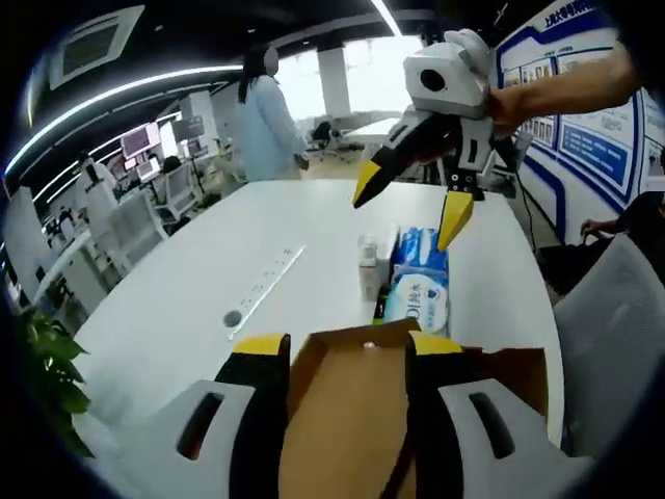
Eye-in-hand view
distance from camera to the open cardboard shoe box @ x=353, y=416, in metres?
About 0.180 m.
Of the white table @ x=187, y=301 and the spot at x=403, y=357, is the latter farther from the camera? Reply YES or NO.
NO.
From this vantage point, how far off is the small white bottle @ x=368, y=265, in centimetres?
About 32.7 cm.
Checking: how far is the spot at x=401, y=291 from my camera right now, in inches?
About 11.8 in.
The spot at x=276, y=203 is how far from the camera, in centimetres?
About 78.4 cm.
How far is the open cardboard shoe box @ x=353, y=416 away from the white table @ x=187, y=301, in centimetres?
About 43.5 cm.
